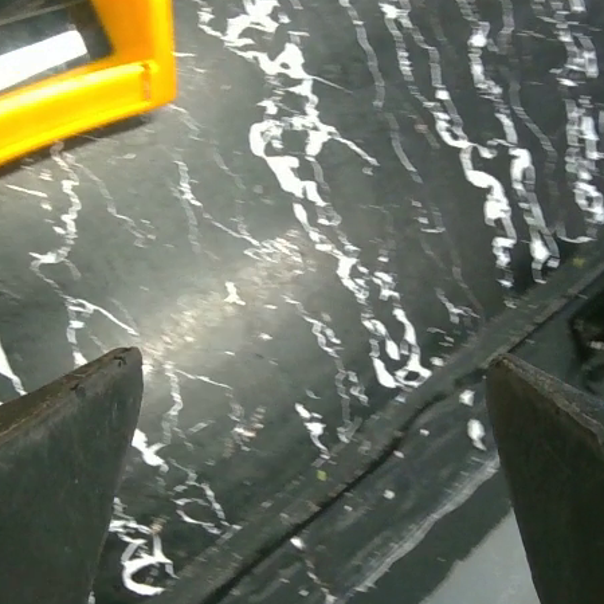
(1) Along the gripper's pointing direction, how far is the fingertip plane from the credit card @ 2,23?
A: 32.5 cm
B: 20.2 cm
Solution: B
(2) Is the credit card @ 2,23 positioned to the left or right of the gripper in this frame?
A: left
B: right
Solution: A
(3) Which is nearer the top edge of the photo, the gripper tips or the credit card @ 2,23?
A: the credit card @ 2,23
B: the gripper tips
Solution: A
